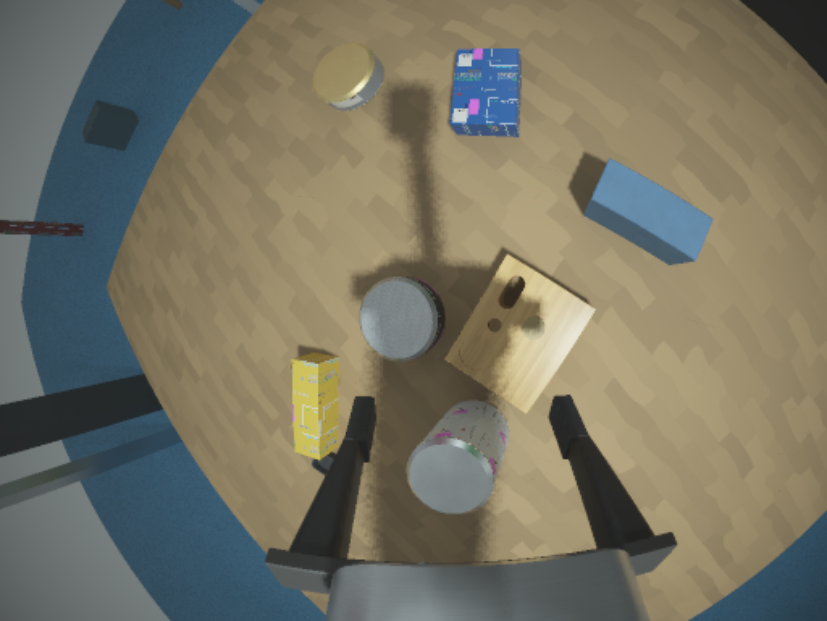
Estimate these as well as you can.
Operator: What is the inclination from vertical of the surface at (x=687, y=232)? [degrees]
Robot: About 90 deg
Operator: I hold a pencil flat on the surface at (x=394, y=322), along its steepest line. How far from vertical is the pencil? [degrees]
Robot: About 90 deg
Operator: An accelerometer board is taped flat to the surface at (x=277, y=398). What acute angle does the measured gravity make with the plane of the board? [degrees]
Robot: About 90 deg
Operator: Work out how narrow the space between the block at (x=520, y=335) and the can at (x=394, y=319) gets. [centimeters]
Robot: About 1.8 cm
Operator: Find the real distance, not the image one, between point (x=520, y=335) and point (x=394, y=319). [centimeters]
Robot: About 12.2 cm
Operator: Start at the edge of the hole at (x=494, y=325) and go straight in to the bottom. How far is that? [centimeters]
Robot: About 1.0 cm
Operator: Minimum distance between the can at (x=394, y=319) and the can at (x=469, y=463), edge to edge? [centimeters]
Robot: About 6.3 cm
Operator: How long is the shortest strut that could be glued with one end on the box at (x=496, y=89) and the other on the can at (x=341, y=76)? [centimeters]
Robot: About 9.5 cm
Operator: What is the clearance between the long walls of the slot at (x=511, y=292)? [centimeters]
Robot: About 1.6 cm
